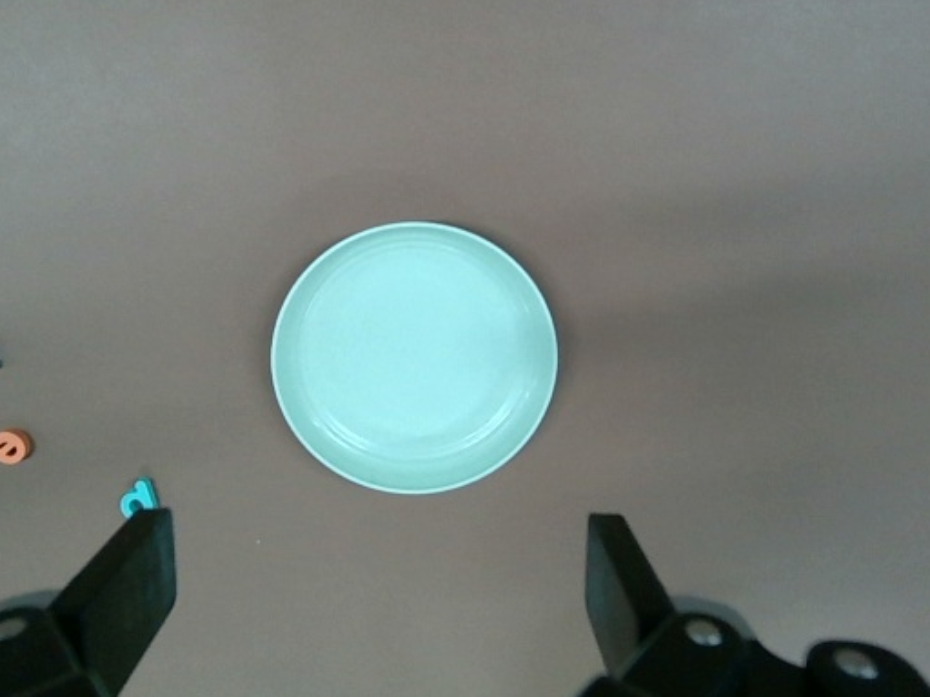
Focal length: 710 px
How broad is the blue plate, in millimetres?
About 198 millimetres.
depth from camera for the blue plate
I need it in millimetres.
Depth: 506 millimetres.
